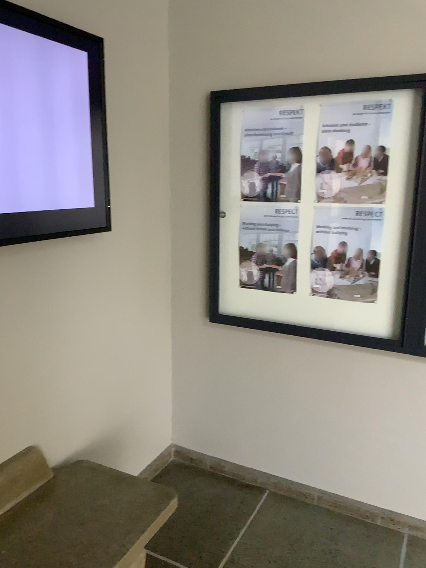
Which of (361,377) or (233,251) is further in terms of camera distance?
(233,251)

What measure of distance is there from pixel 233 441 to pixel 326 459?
508 millimetres

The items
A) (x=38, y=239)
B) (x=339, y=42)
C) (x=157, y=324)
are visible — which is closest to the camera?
(x=38, y=239)

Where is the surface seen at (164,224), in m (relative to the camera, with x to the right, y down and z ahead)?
(-0.25, -0.28, 2.44)

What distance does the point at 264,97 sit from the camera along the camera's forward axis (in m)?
2.13

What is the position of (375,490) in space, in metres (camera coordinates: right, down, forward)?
(0.78, 1.02, 2.26)

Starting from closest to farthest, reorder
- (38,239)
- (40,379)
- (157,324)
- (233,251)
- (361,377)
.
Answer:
(38,239), (40,379), (361,377), (233,251), (157,324)

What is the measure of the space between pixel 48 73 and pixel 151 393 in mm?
1632

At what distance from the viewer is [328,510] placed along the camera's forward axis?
2307 millimetres

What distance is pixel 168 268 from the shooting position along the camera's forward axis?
8.16ft

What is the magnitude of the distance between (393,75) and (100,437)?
2.01 metres

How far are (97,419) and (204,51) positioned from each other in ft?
5.88

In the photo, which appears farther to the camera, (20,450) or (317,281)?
(317,281)

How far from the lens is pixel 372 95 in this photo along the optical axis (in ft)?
6.34

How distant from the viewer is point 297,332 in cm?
227

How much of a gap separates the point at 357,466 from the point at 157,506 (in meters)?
1.08

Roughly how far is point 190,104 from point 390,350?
150cm

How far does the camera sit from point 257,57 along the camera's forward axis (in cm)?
212

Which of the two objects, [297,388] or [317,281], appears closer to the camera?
[317,281]

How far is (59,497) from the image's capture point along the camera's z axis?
5.62 ft

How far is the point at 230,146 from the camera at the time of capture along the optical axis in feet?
7.30

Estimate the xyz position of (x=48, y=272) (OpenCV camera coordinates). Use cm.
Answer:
(-62, -2, 180)

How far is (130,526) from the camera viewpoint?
1576 mm
